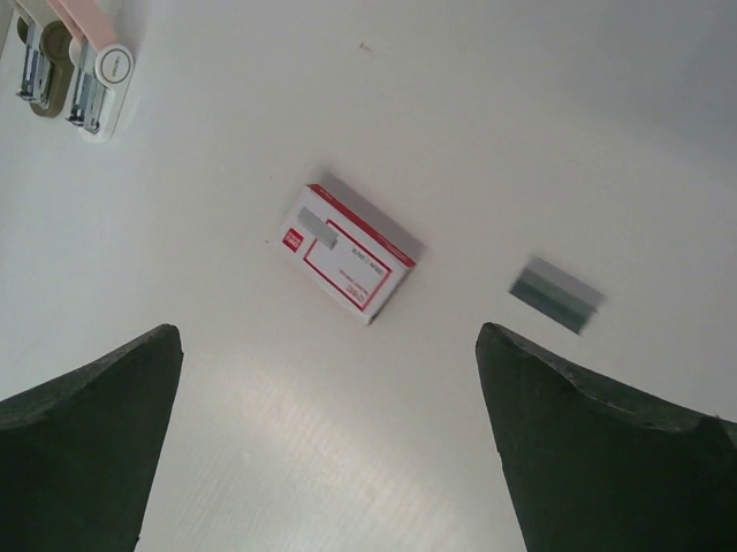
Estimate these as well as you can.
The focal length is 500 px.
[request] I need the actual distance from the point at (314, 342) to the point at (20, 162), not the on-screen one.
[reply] The distance from the point at (314, 342) to the point at (20, 162) is 26.9 centimeters.
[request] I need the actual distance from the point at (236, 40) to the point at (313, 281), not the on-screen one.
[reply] The distance from the point at (236, 40) to the point at (313, 281) is 14.2 centimeters.
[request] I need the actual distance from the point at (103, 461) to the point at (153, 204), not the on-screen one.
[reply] The distance from the point at (103, 461) to the point at (153, 204) is 24.3 centimeters.
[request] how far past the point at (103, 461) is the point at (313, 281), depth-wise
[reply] The depth of the point at (313, 281) exceeds that of the point at (103, 461) by 17.8 centimeters.
